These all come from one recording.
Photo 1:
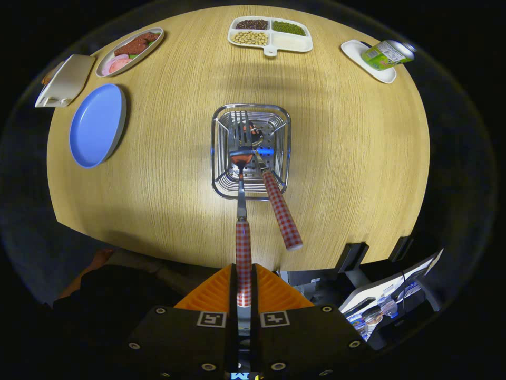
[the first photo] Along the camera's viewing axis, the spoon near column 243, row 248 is 5.0 inches out.
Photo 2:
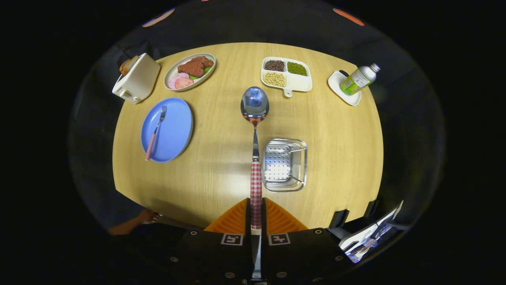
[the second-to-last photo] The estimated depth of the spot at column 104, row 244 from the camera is 12.5 inches.
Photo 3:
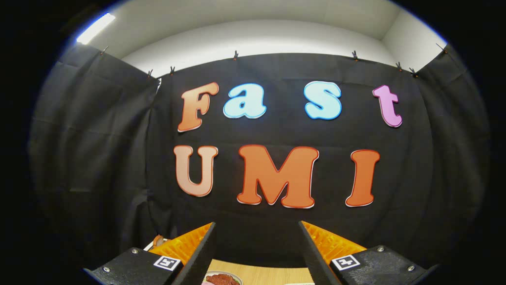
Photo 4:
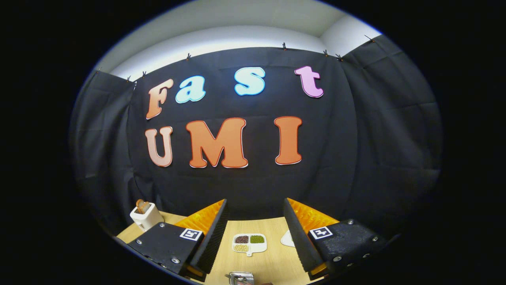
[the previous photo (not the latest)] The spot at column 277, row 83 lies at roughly 28.9 inches from the camera.
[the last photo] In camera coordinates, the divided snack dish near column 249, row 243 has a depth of 16.4 inches.
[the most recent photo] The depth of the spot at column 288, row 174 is 27.5 inches.
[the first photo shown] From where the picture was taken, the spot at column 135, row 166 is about 10.3 inches away.
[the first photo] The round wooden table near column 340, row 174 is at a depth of 10.0 inches.
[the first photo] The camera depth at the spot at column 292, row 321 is 2.2 inches.
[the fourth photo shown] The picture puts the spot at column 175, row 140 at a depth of 26.7 inches.
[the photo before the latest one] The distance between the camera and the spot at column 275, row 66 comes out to 29.7 inches.
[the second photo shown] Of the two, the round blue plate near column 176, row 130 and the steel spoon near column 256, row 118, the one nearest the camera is the steel spoon.
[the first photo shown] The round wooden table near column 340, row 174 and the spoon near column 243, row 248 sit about 8.3 inches from each other.
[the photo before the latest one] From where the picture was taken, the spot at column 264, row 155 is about 27.0 inches away.
